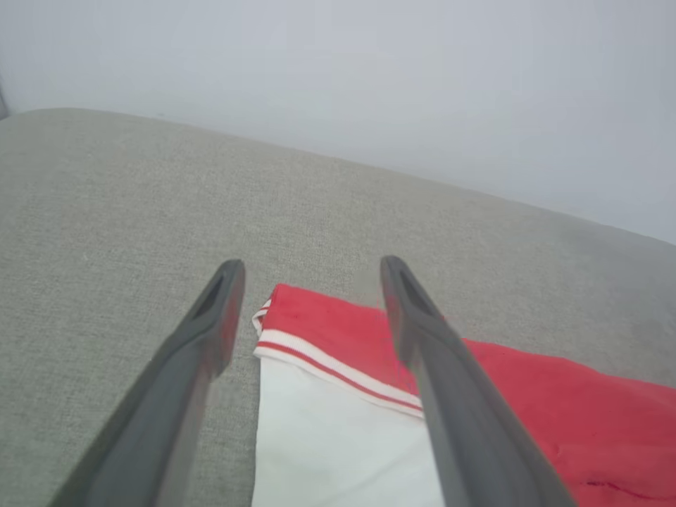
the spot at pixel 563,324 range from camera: 320 millimeters.
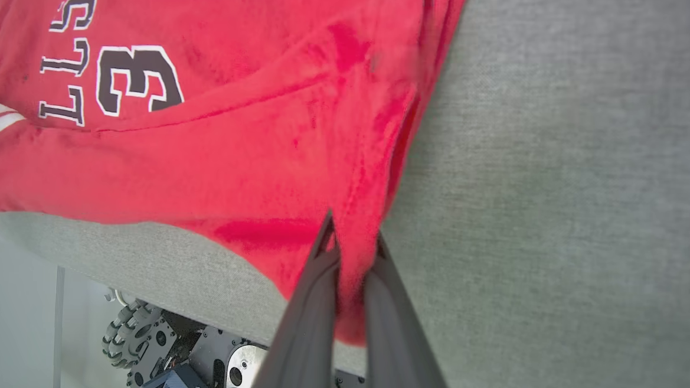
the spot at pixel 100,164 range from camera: 177 millimeters.
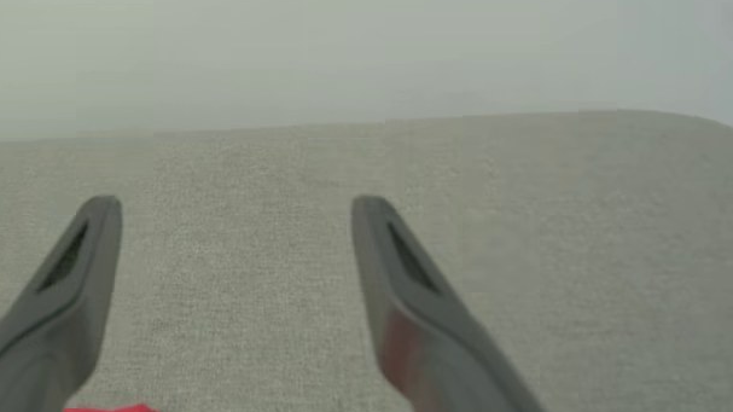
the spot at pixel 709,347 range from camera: 322 millimeters.
